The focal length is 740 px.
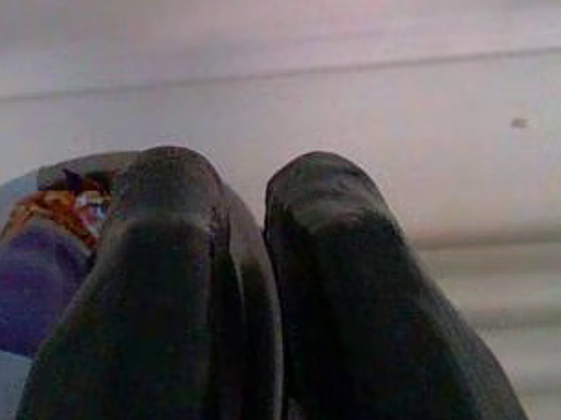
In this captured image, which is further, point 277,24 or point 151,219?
point 277,24

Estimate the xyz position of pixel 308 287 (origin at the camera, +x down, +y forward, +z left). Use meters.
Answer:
(0.007, 0.072, -0.002)

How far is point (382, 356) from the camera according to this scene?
0.208 feet

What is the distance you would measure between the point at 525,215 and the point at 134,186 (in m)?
0.315

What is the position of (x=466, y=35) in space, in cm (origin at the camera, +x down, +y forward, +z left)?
(-6.6, 28.7, -7.0)

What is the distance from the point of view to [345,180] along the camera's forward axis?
0.278 feet

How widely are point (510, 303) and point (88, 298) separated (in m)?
0.337

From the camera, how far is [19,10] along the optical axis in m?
0.262

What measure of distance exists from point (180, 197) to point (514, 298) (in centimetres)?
32.5

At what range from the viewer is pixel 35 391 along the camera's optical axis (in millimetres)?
60

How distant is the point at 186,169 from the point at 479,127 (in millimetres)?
253

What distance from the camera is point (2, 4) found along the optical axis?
0.260m

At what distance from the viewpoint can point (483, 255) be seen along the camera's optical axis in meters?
0.390

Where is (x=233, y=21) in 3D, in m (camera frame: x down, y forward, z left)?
(-0.071, 0.274, 0.018)

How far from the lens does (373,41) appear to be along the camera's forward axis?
286mm

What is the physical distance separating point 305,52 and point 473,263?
15.8cm

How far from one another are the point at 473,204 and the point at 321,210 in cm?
29.5

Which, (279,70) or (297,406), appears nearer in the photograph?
(297,406)

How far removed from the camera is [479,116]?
31.5 cm

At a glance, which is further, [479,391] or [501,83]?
[501,83]

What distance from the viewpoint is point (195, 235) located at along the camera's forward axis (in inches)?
2.80
